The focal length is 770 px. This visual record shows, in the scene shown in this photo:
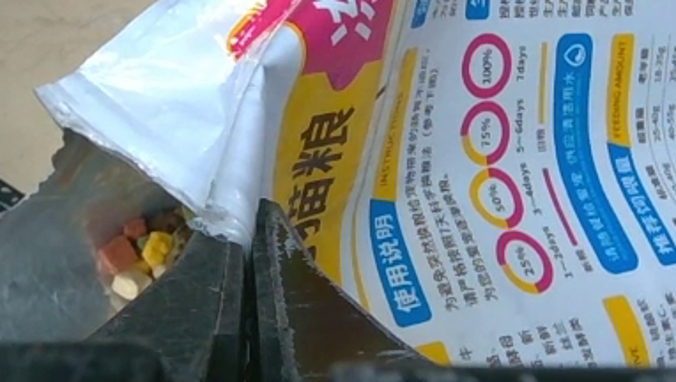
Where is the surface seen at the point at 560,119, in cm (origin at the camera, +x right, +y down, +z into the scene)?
(6.3, -2.1, 22.6)

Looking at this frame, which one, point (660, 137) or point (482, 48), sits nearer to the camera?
point (482, 48)

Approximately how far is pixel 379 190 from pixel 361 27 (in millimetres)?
46

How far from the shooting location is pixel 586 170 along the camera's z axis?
230 mm

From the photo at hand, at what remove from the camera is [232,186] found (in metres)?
0.135

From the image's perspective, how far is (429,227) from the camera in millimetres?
201

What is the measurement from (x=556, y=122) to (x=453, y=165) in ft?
0.128

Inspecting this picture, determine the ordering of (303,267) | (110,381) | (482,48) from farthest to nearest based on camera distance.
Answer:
1. (482,48)
2. (303,267)
3. (110,381)

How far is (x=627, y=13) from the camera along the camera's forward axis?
24.1 cm

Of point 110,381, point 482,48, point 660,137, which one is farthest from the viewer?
point 660,137

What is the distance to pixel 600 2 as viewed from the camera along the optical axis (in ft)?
0.770

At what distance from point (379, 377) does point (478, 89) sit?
0.182 m

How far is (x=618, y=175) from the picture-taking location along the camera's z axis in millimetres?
237

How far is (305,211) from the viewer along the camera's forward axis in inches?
6.73

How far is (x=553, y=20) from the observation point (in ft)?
0.732

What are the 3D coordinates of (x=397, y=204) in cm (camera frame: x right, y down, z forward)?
(1.4, 0.3, 19.7)

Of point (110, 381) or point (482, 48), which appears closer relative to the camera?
point (110, 381)

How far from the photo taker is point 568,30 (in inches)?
8.94

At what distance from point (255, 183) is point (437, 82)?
0.261 ft

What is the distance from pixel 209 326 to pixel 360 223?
10.8 centimetres

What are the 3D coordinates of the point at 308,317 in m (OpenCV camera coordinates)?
(-0.004, 0.014, 0.090)

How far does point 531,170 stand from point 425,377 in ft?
0.629

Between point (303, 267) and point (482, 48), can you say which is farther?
point (482, 48)
